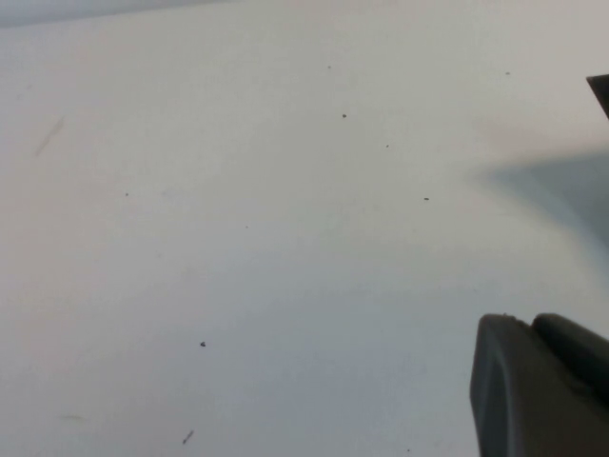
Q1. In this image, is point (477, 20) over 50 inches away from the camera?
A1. no

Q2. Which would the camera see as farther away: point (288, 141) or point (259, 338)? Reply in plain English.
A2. Point (288, 141), by depth.

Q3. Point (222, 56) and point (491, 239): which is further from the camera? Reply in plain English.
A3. That would be point (222, 56).

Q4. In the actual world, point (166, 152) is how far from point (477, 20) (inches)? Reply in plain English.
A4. Straight line: 13 inches.

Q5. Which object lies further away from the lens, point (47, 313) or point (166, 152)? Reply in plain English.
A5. I'd go with point (166, 152).

